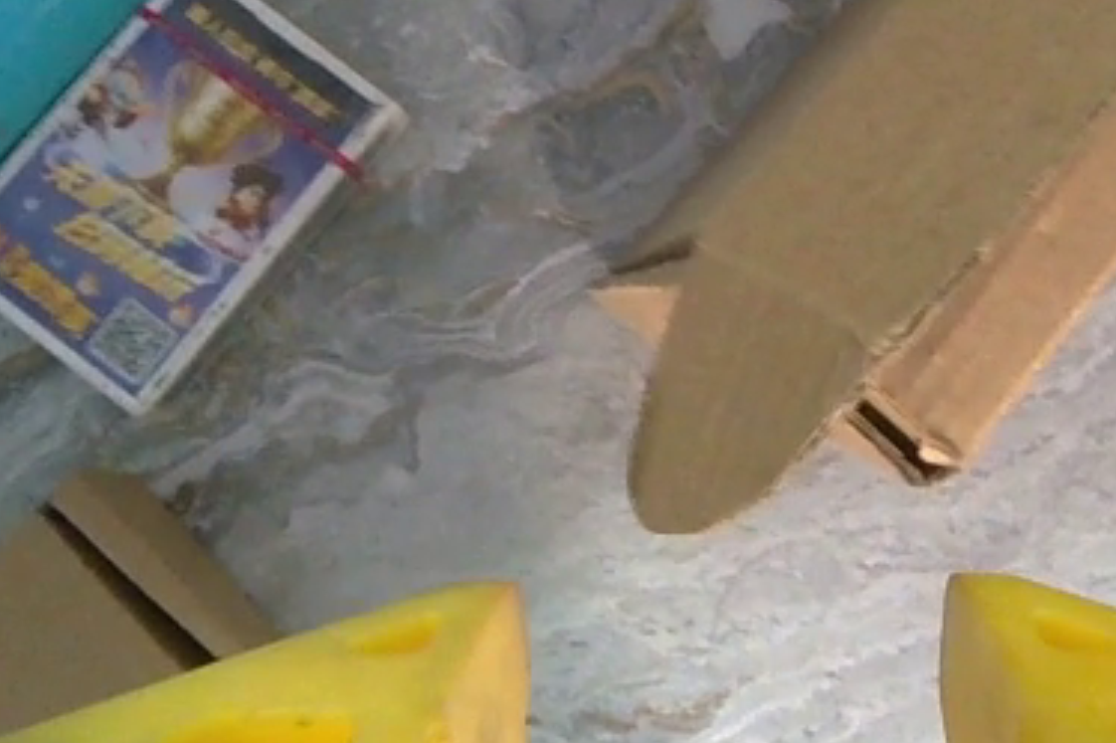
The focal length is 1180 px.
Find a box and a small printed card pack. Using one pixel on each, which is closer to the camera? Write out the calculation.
Box: at (96, 601), depth ≈ 22.1 cm
Small printed card pack: at (183, 162), depth ≈ 25.9 cm
Comparison: 22.1 < 25.9
Closer: box
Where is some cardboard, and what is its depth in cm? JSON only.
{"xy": [947, 177], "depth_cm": 13.5}
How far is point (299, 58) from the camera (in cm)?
26.5
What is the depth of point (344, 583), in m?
0.266
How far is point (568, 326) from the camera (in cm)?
28.0
